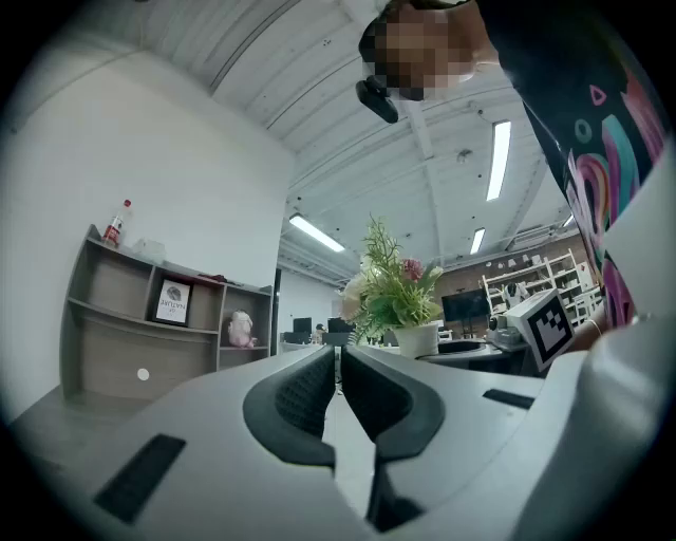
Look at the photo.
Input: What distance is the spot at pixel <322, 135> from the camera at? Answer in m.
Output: 1.55
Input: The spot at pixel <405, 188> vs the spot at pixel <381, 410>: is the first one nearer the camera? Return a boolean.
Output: False
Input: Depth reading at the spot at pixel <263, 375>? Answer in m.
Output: 0.06
